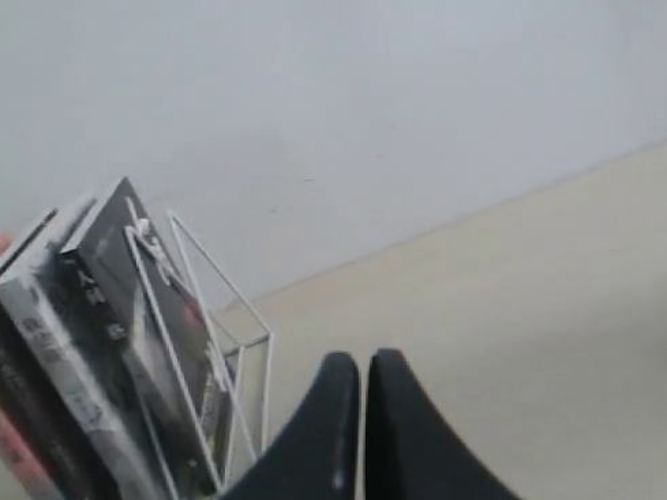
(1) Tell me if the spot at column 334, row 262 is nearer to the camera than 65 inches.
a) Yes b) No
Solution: a) Yes
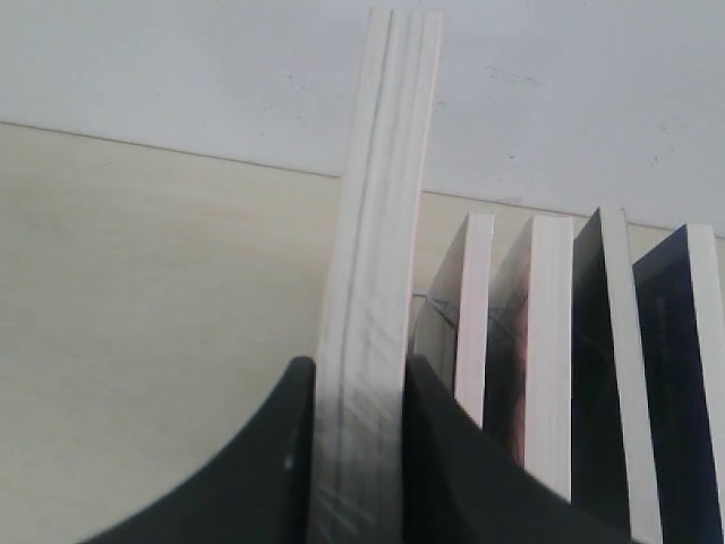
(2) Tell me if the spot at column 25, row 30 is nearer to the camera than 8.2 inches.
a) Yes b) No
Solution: b) No
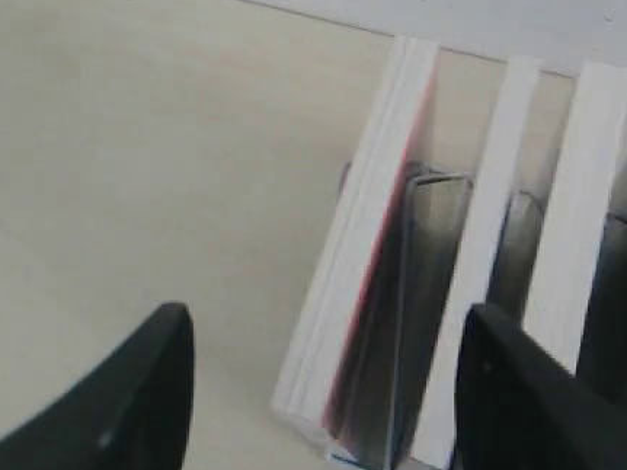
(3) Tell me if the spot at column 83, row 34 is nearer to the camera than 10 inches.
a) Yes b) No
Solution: b) No
